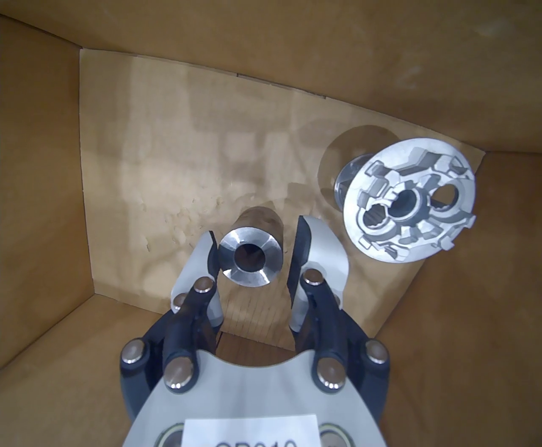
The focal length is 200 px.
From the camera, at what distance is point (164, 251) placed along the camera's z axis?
180mm

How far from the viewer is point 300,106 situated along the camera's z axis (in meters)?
0.13

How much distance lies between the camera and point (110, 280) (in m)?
0.20

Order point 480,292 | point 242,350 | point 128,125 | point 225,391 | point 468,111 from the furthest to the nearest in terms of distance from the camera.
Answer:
point 242,350, point 128,125, point 480,292, point 468,111, point 225,391

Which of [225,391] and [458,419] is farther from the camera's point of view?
[458,419]

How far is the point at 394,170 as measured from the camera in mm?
86

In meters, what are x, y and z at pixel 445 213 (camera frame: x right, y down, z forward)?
(0.081, -0.006, 0.089)

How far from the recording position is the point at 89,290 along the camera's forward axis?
7.98 inches

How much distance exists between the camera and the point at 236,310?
192mm

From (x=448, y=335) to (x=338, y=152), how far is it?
133 mm

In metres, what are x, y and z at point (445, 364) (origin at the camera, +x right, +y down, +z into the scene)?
(0.110, 0.083, 0.118)

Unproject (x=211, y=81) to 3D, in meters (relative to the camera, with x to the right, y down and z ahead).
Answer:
(-0.034, -0.093, 0.127)

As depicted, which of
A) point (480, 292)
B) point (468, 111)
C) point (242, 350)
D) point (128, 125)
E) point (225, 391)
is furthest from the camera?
point (242, 350)

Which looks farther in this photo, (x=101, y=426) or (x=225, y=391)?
(x=101, y=426)

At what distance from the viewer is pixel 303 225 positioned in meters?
0.11

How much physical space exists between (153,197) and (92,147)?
6.0 centimetres

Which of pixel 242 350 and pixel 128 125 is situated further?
pixel 242 350

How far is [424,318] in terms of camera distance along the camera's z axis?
144 millimetres

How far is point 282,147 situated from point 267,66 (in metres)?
0.05

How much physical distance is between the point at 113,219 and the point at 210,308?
0.14 meters

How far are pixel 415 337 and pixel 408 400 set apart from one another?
42 millimetres

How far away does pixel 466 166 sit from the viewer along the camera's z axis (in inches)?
3.24

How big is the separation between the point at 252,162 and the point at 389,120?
9.2 centimetres
